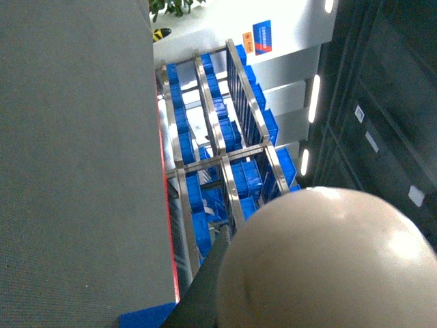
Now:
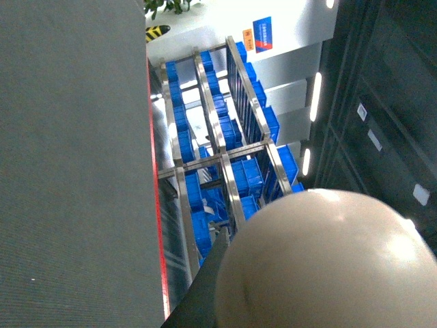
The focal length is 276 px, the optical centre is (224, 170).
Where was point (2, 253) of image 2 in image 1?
[67, 266]
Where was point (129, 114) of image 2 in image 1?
[143, 132]
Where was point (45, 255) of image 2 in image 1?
[92, 266]
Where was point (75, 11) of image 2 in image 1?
[99, 47]
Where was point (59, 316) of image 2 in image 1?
[104, 314]
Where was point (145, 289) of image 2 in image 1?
[161, 291]
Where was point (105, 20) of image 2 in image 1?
[121, 47]
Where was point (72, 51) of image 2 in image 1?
[99, 85]
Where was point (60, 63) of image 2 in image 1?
[92, 99]
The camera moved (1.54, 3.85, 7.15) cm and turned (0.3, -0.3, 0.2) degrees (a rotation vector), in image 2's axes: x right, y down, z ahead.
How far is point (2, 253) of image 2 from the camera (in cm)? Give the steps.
In image 1: (67, 266)
Lens distortion: small
Without the rotation = (67, 266) rotated by (-0.3, 0.3, -0.2) degrees = (69, 268)
Shift in x = 69 − 2 = 67 px
Pixels from centre = 69 − 224 = -155 px
Depth = (focal length × move right − pixels from centre × move ahead) / shift = (276 × 1.54 − (-155) × 7.15) / 67 = (425.04 − (-1108.25)) / 67 = 1533.29 / 67 = 22.9 cm
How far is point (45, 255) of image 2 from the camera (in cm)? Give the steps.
In image 1: (92, 266)
Lens distortion: small
Without the rotation = (92, 266) rotated by (-0.3, 0.3, -0.2) degrees = (94, 268)
Shift in x = 94 − 45 = 49 px
Pixels from centre = 94 − 224 = -130 px
Depth = (focal length × move right − pixels from centre × move ahead) / shift = (276 × 1.54 − (-130) × 7.15) / 49 = (425.04 − (-929.5)) / 49 = 1354.54 / 49 = 27.6 cm
